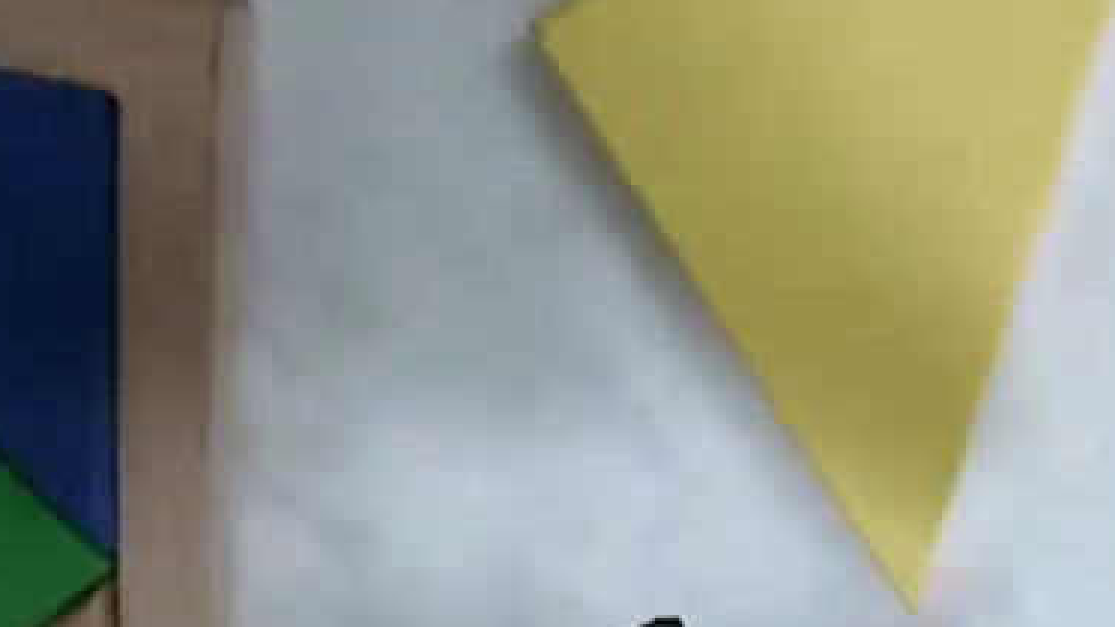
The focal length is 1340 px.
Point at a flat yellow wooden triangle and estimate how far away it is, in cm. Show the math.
Location: (892, 114)
Edges: (547, 15), (1057, 184)
Size in the image = sqrt((1057 - 547)^2 + (184 - 15)^2) = 537 px
Physical size: about 5.0 cm
Distance = focal length * physical size / size in the image = 1340 * 5.0 / 537 = 12.5 cm
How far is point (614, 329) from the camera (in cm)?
14.0
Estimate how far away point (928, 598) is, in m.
0.15
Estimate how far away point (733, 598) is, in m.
0.15
